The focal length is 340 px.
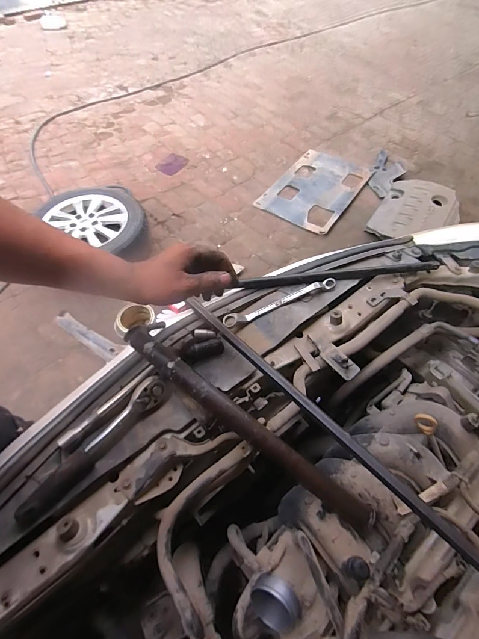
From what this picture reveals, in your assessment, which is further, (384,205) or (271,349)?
(384,205)

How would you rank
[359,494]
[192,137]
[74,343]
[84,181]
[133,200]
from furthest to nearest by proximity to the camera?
[192,137]
[84,181]
[133,200]
[74,343]
[359,494]

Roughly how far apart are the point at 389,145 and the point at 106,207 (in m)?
1.91

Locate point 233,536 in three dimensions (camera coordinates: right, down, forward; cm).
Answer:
(-0.9, 35.3, 54.8)

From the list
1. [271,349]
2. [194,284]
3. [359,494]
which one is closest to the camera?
[194,284]

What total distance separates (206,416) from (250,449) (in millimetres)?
80

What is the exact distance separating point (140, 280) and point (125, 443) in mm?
243

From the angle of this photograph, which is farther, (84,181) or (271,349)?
(84,181)

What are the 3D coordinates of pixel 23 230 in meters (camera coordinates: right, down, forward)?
(-0.233, -0.096, 0.364)

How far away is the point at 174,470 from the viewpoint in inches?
20.05

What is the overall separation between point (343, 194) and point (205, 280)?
1861mm

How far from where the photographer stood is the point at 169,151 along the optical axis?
2333 mm

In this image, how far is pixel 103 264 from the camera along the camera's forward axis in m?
0.41

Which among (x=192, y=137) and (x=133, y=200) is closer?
(x=133, y=200)

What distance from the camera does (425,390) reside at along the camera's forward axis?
615 millimetres

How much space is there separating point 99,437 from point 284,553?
30.3 cm

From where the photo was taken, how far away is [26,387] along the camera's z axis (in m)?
1.40

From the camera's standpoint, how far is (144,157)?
2284 millimetres

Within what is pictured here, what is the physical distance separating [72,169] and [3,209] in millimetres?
2241

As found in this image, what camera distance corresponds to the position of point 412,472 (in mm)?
496

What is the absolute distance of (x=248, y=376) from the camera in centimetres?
55.7

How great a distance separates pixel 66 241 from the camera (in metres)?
0.39

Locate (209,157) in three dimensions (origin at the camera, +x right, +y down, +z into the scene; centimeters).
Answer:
(-20.3, -110.5, 229.6)
